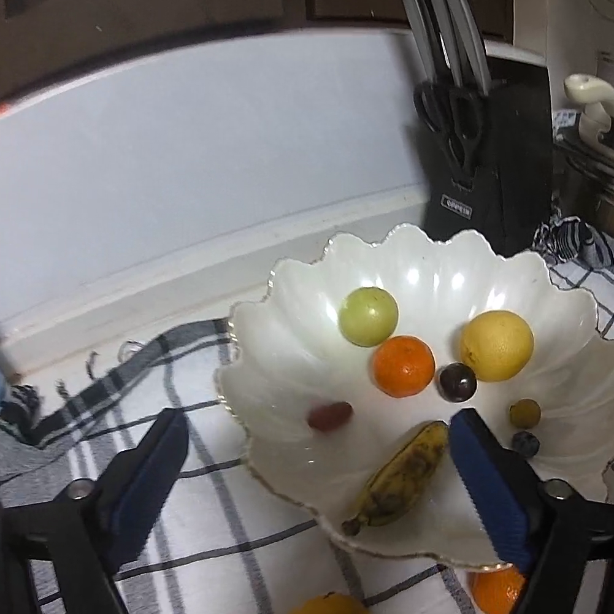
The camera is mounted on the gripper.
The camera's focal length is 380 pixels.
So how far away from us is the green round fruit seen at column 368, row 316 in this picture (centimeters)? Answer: 29.1 centimeters.
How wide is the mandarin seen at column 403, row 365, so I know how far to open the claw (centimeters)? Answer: 4.5 centimeters.
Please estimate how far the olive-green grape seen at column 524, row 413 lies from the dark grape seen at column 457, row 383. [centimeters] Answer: 5.6 centimeters.
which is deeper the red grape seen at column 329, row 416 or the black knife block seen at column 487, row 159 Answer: The black knife block.
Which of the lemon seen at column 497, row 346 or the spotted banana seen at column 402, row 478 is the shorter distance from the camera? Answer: The spotted banana.
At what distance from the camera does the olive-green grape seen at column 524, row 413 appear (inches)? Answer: 9.1 inches.
